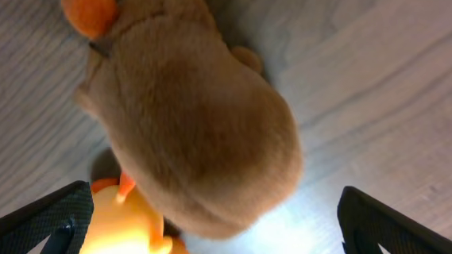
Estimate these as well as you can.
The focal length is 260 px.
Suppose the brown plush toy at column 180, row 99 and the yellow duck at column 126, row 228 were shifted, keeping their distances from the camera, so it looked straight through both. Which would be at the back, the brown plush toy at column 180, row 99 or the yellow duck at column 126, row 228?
The yellow duck
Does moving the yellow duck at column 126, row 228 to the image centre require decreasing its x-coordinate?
No
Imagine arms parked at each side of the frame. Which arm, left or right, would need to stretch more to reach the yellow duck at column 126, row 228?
Right
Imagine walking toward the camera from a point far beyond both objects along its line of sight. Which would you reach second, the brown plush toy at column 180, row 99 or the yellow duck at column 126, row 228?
The brown plush toy
